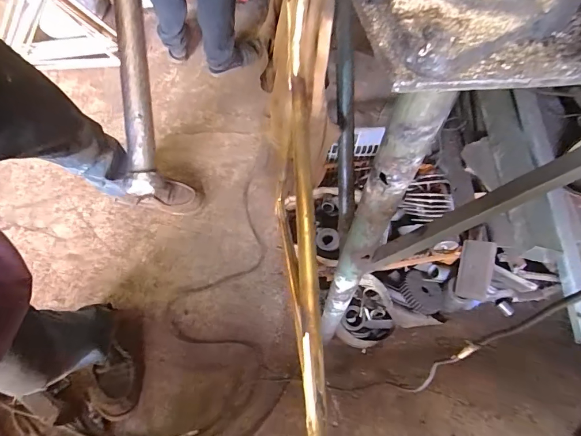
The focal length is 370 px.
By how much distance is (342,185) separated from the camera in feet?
1.966

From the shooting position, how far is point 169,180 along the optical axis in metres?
1.182

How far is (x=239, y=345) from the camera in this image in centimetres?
100.2

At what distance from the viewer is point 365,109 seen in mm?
1197

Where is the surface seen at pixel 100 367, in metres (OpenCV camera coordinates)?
(-0.457, 0.358, 0.891)

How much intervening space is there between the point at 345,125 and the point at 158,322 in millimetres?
774

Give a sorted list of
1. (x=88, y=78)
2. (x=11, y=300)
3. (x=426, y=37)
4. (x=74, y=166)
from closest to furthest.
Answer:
(x=426, y=37), (x=11, y=300), (x=74, y=166), (x=88, y=78)

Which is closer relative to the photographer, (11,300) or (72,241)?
(11,300)

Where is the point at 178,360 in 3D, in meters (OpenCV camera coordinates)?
(-0.295, 0.374, 0.977)

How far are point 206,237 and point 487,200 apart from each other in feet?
2.767

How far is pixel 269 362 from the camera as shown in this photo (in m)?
0.974

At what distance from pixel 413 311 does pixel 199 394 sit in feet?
1.940

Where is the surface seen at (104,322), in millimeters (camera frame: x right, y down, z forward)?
(-391, 219, 777)

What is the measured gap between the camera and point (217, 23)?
1.341 meters

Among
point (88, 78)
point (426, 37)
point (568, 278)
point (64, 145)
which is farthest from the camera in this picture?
point (88, 78)

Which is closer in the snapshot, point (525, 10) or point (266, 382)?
point (525, 10)

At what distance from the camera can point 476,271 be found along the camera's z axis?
93.9 cm

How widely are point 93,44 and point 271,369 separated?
1376 millimetres

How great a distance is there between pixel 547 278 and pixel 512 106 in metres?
0.472

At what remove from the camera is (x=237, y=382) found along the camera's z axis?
952 mm

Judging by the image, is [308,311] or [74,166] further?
[74,166]

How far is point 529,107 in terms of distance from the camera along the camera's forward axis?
3.210ft

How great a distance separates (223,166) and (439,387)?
36.58 inches
